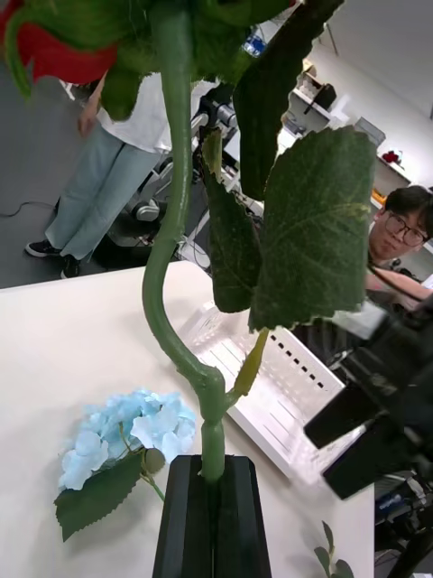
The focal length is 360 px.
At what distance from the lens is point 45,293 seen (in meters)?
0.590

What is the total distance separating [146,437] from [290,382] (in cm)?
53.2

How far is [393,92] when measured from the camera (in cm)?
449.6

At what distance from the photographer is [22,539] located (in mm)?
328

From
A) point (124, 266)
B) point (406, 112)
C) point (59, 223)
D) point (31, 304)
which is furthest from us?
point (406, 112)

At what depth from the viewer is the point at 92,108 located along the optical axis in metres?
1.494

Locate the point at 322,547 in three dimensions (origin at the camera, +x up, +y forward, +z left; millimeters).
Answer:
(-378, 511, -157)

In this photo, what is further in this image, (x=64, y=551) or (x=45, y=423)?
(x=45, y=423)

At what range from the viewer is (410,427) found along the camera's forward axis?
0.690 feet

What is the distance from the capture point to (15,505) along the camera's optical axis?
344 mm

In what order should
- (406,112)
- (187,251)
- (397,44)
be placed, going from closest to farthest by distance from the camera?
(187,251) < (397,44) < (406,112)

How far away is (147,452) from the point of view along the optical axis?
425 mm

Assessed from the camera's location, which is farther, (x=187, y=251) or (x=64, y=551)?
(x=187, y=251)

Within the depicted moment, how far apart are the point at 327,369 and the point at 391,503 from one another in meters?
0.367

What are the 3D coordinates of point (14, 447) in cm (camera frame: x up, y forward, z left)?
(-17.3, 38.2, 21.8)

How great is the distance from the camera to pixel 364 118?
4.676 meters

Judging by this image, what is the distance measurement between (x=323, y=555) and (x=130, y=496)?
30.6 centimetres

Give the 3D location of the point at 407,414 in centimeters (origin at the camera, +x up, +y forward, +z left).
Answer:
(-7.6, 21.0, -11.6)

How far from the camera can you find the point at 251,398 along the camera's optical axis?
0.721 metres

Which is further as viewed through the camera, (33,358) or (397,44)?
(397,44)

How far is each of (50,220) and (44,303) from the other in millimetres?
1801

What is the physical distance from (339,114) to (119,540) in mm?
5474

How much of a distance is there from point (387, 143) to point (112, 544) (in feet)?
17.535
